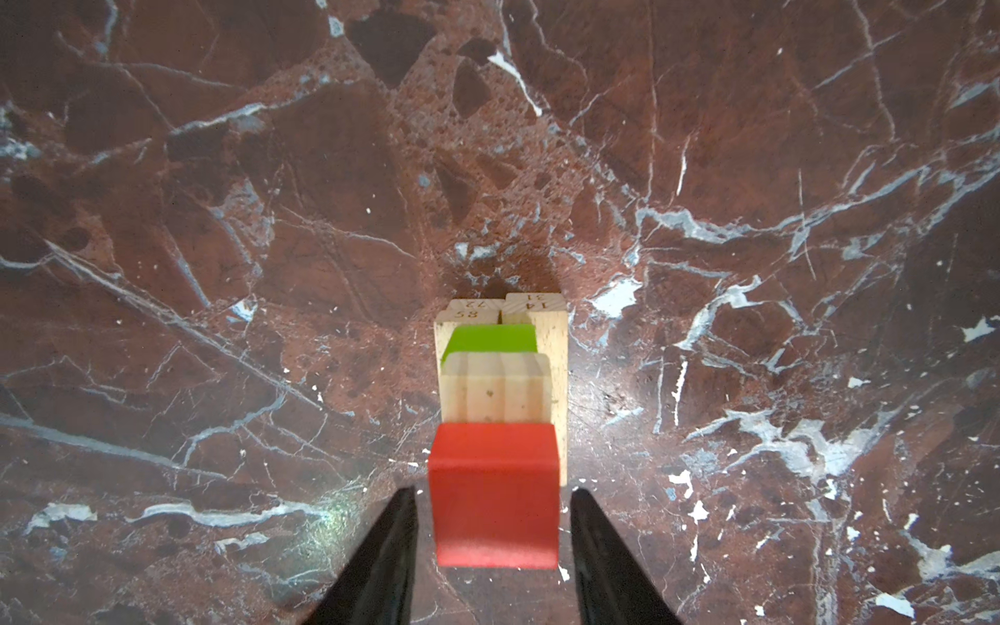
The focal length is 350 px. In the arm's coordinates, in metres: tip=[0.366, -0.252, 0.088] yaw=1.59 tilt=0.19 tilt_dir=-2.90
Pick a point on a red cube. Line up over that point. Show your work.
Red cube: at (495, 463)
Spot straight below the gripper: (495, 515)
Gap right in the picture ≈ 0.000 m
Gap up in the picture ≈ 0.022 m
Picture right, in the arm's axes = (cos(yaw), sin(yaw)) = (cos(1.59), sin(1.59)) = (-0.019, 1.000)
Picture up, in the arm's axes = (-sin(yaw), cos(yaw)) = (-1.000, -0.019)
Move = gap right * picture right + gap up * picture up = 0.000 * (-0.019, 1.000) + 0.022 * (-1.000, -0.019) = (-0.022, 0.000) m
New position = tip + move = (0.366, -0.252) + (-0.022, 0.000) = (0.344, -0.252) m
Length of the move = sqrt((-0.022)^2 + 0.000^2) = 0.022 m
Lined up before the move (within 0.02 m)? 0.022 >= 0.02, so no
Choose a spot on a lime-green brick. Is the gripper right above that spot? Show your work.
Lime-green brick: at (470, 337)
Spot straight below the gripper: (495, 515)
Gap right in the picture ≈ -0.009 m
Gap up in the picture ≈ 0.035 m
Picture right, in the arm's axes = (cos(yaw), sin(yaw)) = (cos(1.59), sin(1.59)) = (-0.019, 1.000)
Picture up, in the arm's axes = (-sin(yaw), cos(yaw)) = (-1.000, -0.019)
Move = gap right * picture right + gap up * picture up = -0.009 * (-0.019, 1.000) + 0.035 * (-1.000, -0.019) = (-0.035, -0.010) m
New position = tip + move = (0.366, -0.252) + (-0.035, -0.010) = (0.331, -0.262) m
Length of the move = sqrt((-0.035)^2 + (-0.010)^2) = 0.036 m
Lined up (within 0.02 m)? 0.036 >= 0.02, so no
